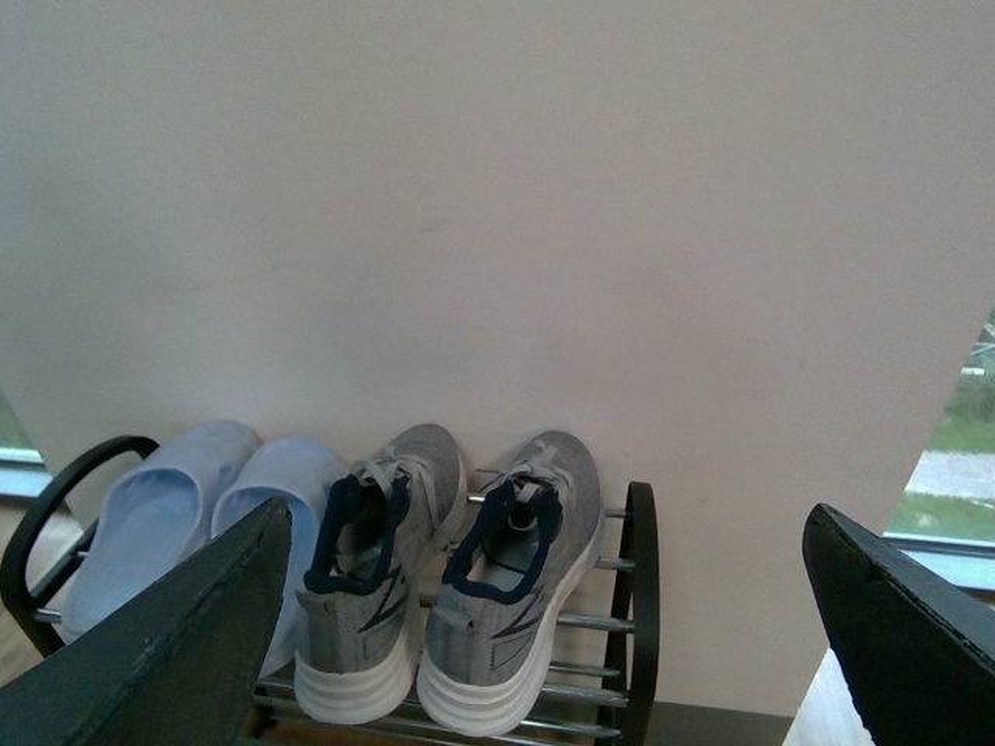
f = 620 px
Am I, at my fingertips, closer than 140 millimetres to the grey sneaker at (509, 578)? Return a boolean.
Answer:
False
